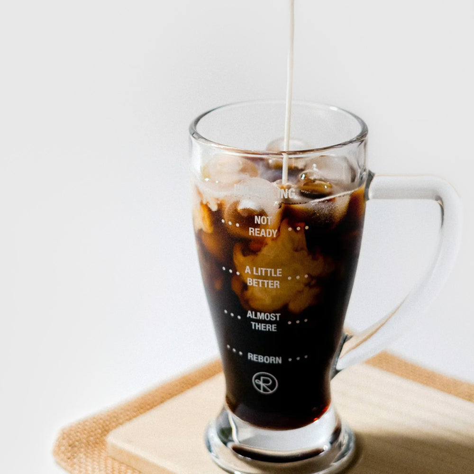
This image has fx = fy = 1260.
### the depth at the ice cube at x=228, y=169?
54.4 cm

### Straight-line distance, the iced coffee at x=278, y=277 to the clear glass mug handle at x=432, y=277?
7.6 cm

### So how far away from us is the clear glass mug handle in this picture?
57.5 cm

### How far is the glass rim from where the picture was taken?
52.8 cm

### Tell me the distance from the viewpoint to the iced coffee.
54.8 cm

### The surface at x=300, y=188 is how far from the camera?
54.0 cm

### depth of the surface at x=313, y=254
54.7 cm

